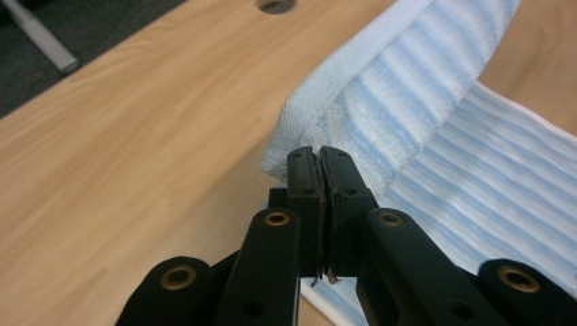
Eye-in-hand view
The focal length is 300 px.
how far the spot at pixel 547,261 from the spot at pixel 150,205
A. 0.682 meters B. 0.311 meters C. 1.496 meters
B
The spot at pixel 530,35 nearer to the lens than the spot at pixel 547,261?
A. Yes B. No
B
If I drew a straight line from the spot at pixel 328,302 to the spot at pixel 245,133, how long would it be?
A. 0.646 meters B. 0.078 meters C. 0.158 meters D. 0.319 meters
C
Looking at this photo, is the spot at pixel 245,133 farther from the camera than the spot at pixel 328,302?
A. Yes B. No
A
